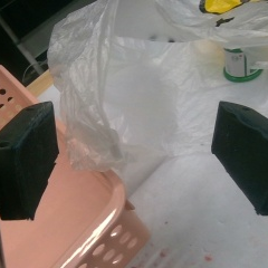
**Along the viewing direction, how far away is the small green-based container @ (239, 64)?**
It's about 24.8 cm away.

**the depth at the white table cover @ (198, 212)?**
The camera is 19.1 cm from the white table cover @ (198, 212).

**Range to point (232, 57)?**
Close to 24.8 cm.

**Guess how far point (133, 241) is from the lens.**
17.1 cm, roughly.

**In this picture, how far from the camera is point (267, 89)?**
Maybe 24.0 cm.

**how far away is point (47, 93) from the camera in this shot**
I'd say 38.1 cm.

